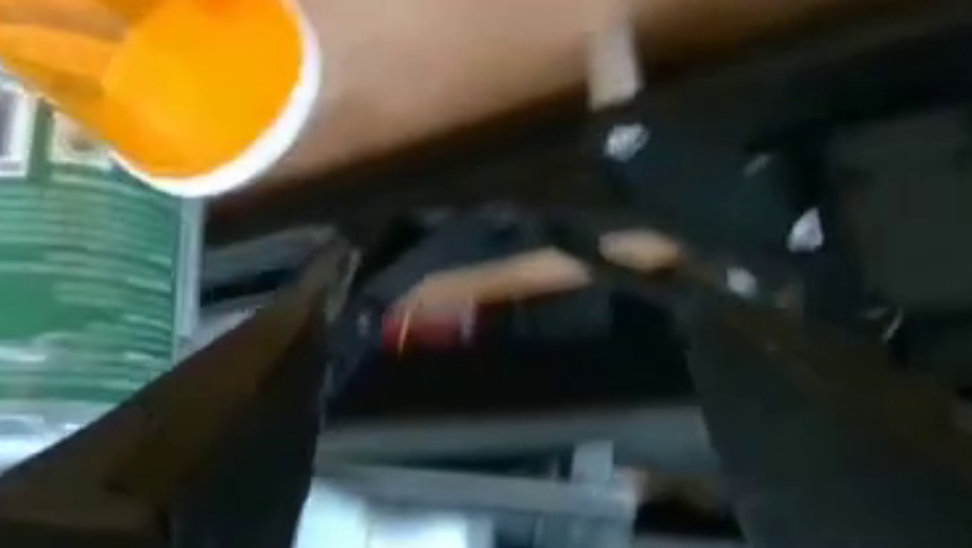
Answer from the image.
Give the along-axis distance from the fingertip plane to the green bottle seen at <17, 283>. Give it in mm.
I'd say 42 millimetres.

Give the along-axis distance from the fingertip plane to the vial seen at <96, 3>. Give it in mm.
I'd say 38 millimetres.

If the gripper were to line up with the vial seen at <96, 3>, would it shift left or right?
Going by the photo, left.

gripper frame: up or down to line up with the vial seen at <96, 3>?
It's up.

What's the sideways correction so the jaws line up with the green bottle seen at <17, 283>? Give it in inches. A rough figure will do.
About 3 inches to the left, I think.

